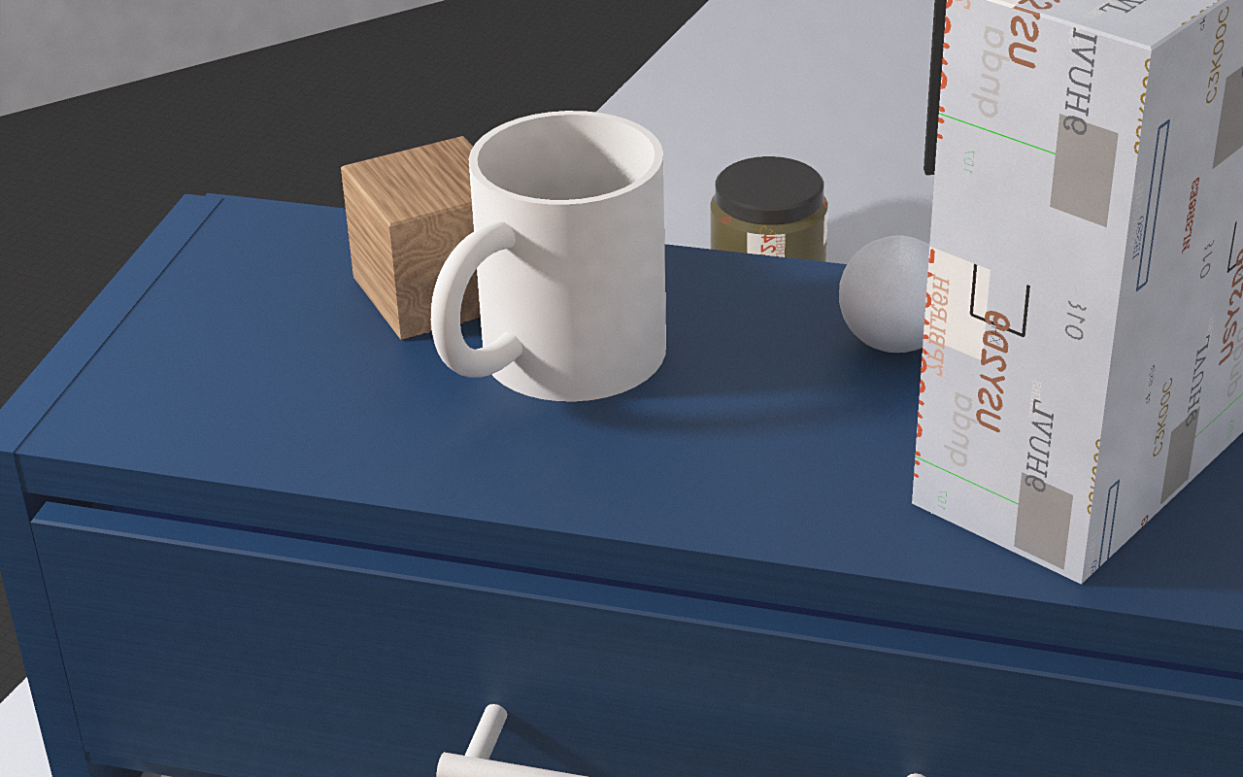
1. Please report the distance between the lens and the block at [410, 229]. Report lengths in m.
Estimated at 0.762 m.
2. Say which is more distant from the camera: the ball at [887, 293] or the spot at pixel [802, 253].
Looks like the spot at pixel [802, 253].
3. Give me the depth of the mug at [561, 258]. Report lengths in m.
About 0.717 m from the camera.
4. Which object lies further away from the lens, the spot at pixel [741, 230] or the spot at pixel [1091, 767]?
The spot at pixel [741, 230] lies farther out.
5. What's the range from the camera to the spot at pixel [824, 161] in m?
Estimated at 1.760 m.
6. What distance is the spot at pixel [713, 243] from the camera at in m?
The depth is 1.557 m.
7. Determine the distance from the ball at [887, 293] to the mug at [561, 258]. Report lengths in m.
I'd say 0.119 m.
